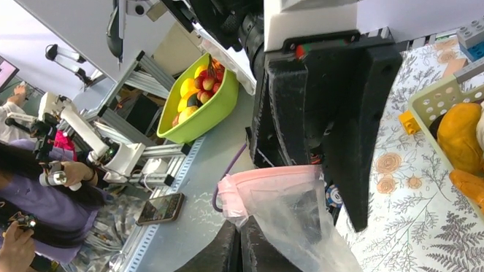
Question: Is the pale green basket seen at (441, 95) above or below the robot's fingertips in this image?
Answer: In the image, the pale green basket seen at (441, 95) is above the robot's fingertips.

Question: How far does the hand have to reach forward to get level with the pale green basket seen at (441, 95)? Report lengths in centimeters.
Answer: 27.0 centimeters or so.

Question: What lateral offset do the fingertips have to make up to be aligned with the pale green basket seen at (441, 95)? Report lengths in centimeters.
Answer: 26.6 centimeters right to line up with the pale green basket seen at (441, 95).

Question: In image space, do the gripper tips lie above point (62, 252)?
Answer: Yes.

